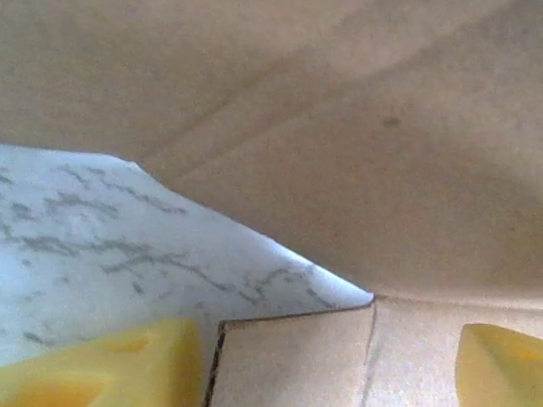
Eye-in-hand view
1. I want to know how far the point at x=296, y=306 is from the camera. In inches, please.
The camera is 4.4 in from the point at x=296, y=306.
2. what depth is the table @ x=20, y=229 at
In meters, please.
Estimated at 0.085 m.
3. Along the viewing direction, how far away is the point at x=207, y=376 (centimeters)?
The camera is 10.2 cm from the point at x=207, y=376.
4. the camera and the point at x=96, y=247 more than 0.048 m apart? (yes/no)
yes
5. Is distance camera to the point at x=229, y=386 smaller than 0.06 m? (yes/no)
no
